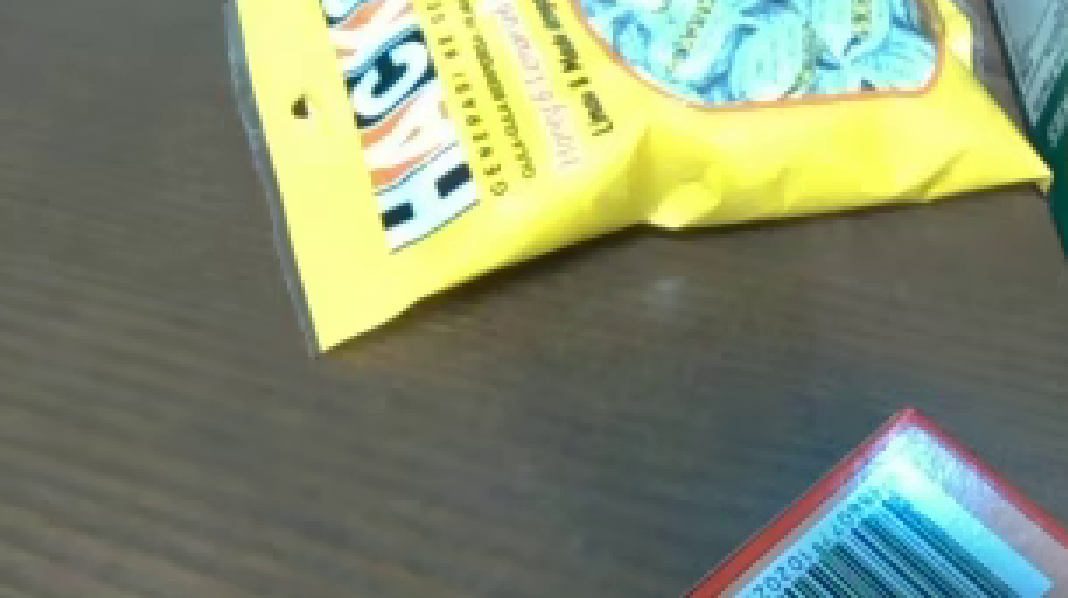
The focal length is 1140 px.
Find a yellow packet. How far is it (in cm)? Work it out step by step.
Pixel: (555, 75)
Edges: (262, 163), (955, 4)
Size in the image = √((955 - 262)² + (163 - 4)²) = 711 px
Physical size ≈ 16.2 cm
Distance = focal length × physical size / size in the image = 1140 × 16.2 / 711 = 26.0 cm
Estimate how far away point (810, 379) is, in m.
0.230
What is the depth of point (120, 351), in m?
0.237
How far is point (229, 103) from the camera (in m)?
0.275
